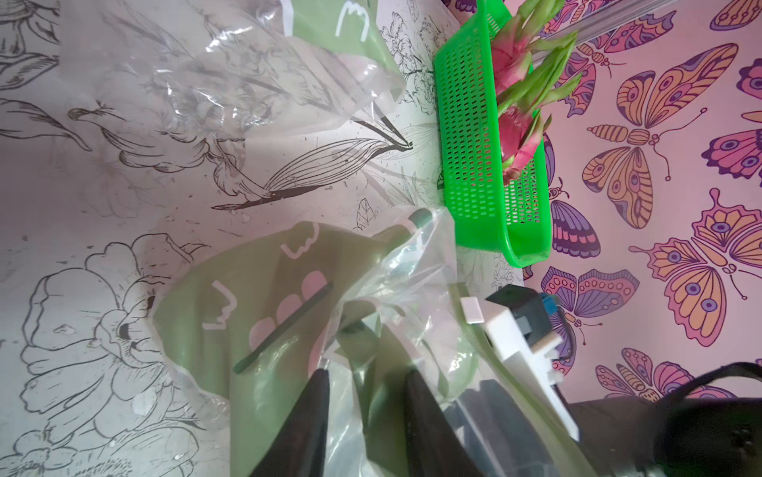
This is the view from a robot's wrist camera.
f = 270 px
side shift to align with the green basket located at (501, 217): Right 16.3 centimetres.
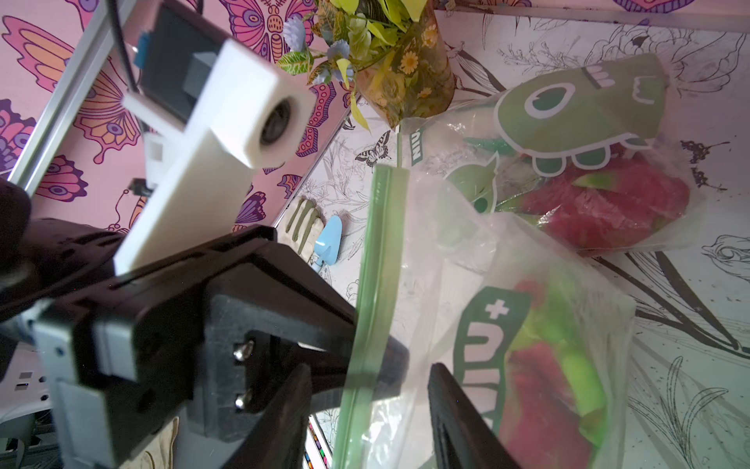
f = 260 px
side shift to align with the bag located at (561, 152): Right 18.4 centimetres.
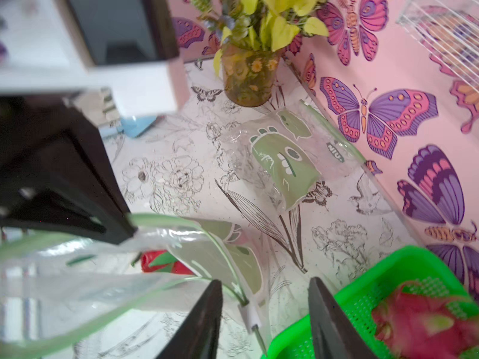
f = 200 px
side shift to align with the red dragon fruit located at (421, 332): Right 23.5 centimetres.
